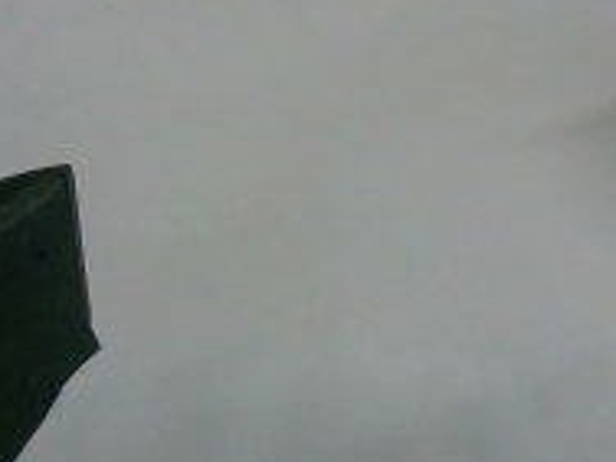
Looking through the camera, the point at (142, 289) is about 0.219 m away.
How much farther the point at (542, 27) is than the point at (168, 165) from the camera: 0.072 m.
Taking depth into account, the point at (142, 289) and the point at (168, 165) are 0.055 m apart.
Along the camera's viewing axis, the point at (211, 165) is 0.257 m out.
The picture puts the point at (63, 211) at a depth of 0.079 m.
